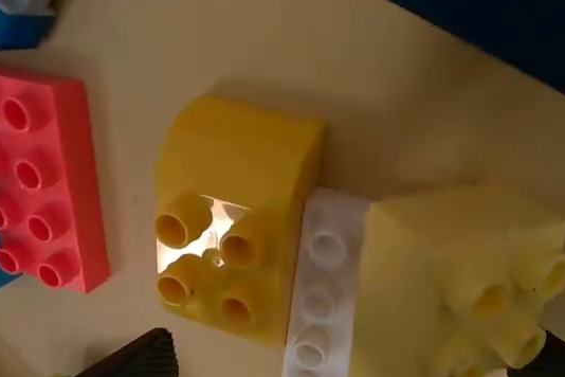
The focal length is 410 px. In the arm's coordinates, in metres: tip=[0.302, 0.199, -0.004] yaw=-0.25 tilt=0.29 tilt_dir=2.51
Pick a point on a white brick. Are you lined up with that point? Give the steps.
White brick: pixel (323, 306)
Going straight down, the gripper lands at: (350, 332)
Offset right in the image ≈ -0.007 m
Offset up in the image ≈ 0.007 m
Image right, in the arm's axes = (cos(yaw), sin(yaw)) = (cos(-0.25), sin(-0.25)) = (0.969, -0.247)
Image up, in the arm's axes = (-sin(yaw), cos(yaw)) = (0.247, 0.969)
Move = offset right * image right + offset up * image up = -0.007 * (0.969, -0.247) + 0.007 * (0.247, 0.969) = (-0.005, 0.009) m
New position = tip + move = (0.302, 0.199) + (-0.005, 0.009) = (0.297, 0.208) m
Distance to move = sqrt((-0.005)^2 + 0.009^2) = 0.010 m
Lined up (within 0.02 m)? 0.010 < 0.02, so yes
